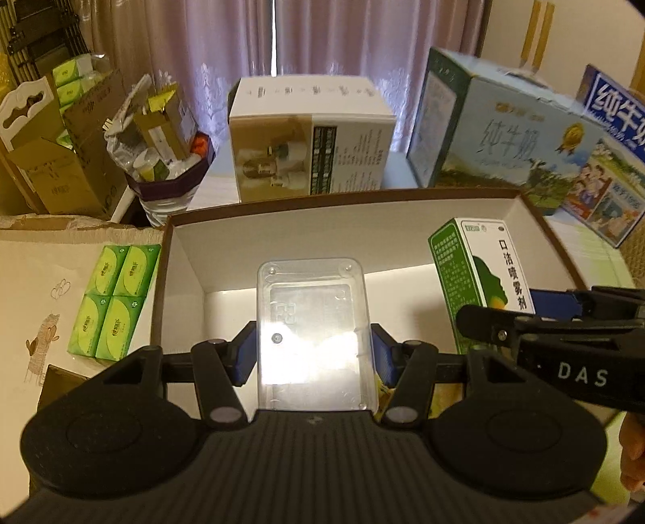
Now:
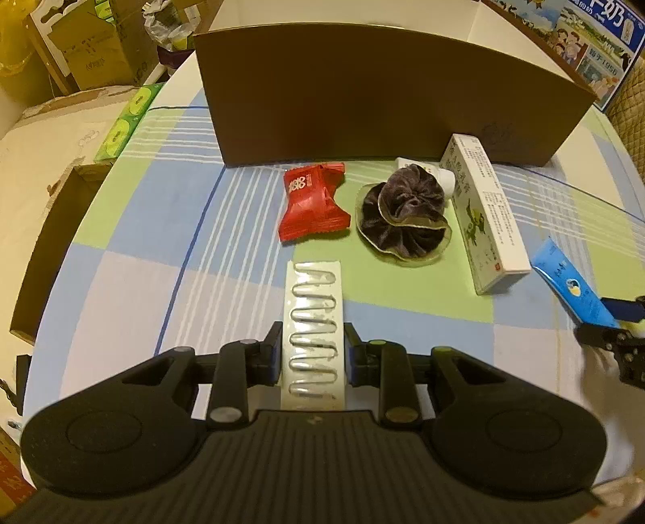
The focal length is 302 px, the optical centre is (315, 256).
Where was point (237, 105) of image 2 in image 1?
out of view
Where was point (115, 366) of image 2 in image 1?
out of view
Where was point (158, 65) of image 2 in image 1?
[127, 189]
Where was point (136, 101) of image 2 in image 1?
[102, 271]
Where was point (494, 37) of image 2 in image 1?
[529, 260]
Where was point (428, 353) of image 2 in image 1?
out of view
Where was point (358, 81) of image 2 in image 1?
out of view
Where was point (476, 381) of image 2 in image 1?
on the gripper
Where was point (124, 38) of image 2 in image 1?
[87, 163]
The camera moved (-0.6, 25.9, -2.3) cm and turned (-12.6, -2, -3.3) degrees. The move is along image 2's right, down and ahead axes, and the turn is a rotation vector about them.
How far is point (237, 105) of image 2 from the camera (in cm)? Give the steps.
In image 1: out of view, so can't triangulate
Depth ~ 17.7 cm
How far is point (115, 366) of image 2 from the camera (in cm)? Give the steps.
In image 1: out of view, so can't triangulate
Depth ~ 15.9 cm
